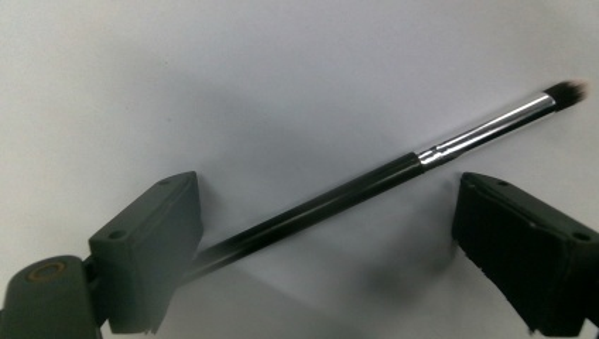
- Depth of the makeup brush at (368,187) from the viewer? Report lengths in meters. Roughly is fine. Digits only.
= 0.10
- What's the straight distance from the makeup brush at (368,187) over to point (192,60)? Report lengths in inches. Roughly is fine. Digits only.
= 3
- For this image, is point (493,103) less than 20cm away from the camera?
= Yes
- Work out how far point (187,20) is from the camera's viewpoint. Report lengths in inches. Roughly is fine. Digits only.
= 4
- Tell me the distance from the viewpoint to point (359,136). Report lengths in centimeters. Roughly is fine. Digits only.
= 10
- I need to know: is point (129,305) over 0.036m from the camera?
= Yes
